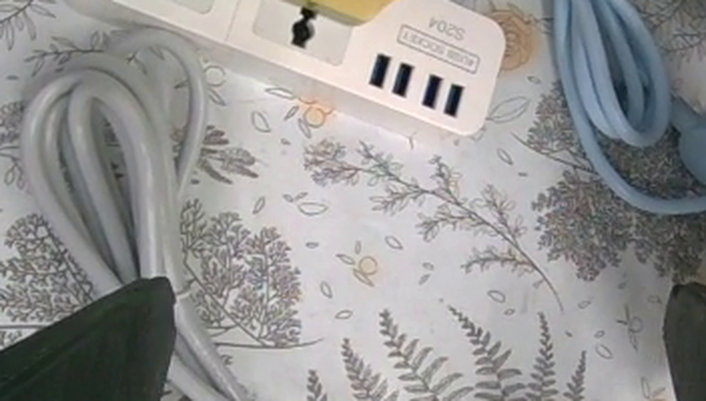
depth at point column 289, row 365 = 33 cm
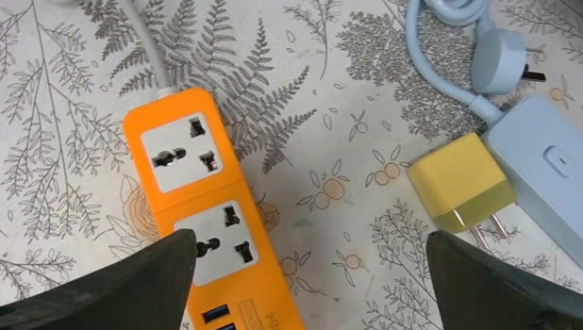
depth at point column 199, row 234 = 20 cm
